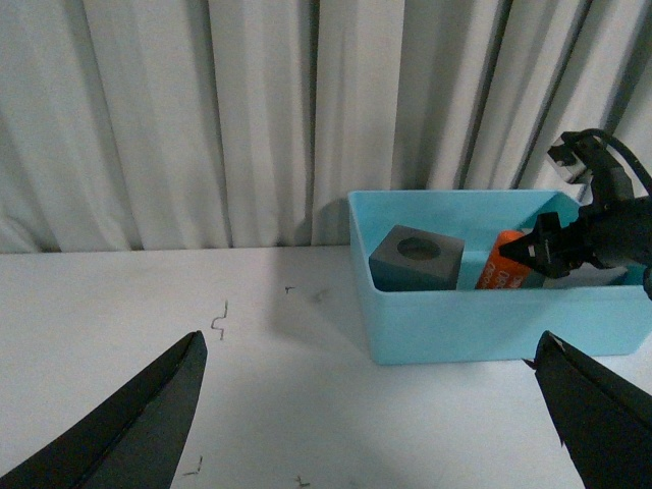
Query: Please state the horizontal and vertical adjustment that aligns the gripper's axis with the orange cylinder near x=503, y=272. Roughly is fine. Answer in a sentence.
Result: The in-plane displacement from the gripper axis to the orange cylinder near x=503, y=272 amounts to 0.19 meters to the right and 0.17 meters down.
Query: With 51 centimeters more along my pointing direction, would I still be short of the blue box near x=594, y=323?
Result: no
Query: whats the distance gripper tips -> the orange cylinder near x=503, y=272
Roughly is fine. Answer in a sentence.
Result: The gap between the jaw tips and the orange cylinder near x=503, y=272 is about 0.39 meters.
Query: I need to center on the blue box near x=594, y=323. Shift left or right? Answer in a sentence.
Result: From the hand's current position, the blue box near x=594, y=323 is to the right.
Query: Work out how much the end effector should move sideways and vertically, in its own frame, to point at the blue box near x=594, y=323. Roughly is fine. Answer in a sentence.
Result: To center the blue box near x=594, y=323 on the tool axis, the gripper moves 0.26 meters to the right and 0.20 meters down.
